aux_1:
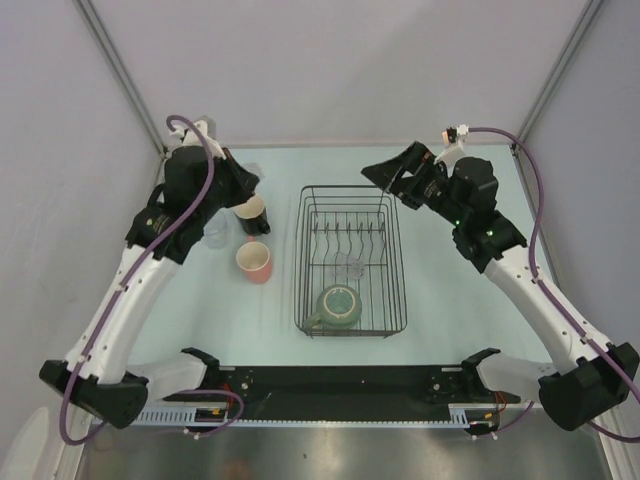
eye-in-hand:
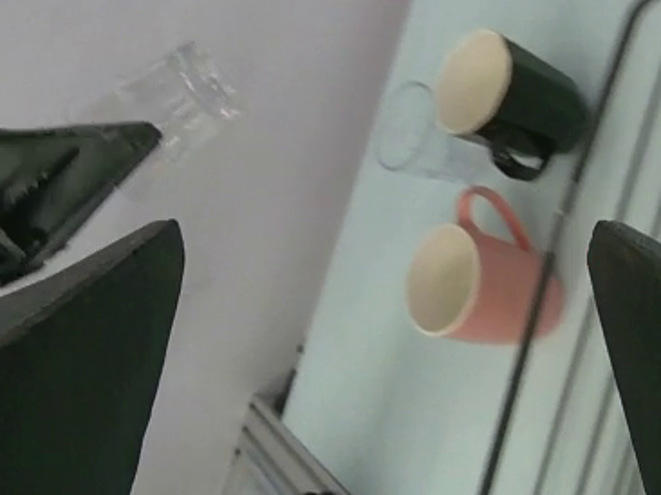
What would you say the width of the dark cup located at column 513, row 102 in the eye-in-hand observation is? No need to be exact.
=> 8 centimeters.
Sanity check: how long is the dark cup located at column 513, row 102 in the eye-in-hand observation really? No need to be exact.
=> 12 centimeters.
